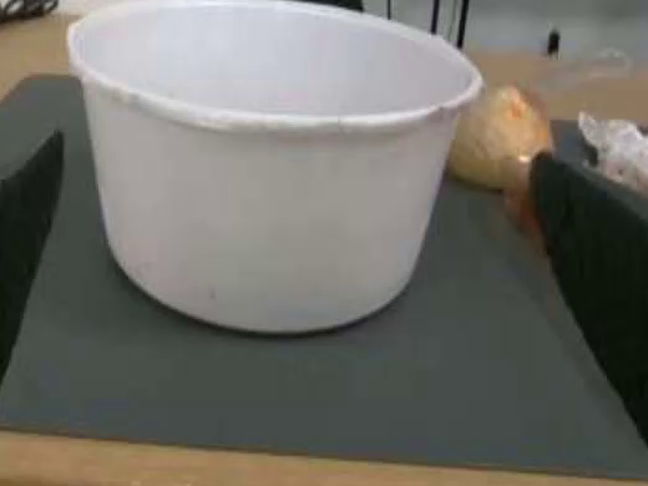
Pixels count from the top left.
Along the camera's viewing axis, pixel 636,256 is 10 centimeters out.
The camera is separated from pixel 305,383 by 26 centimeters.
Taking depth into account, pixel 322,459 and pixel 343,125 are 10 centimeters apart.
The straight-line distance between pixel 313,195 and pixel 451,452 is 9 centimeters.
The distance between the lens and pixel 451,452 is 25 centimeters.
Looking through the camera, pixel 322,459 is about 24 centimeters away.
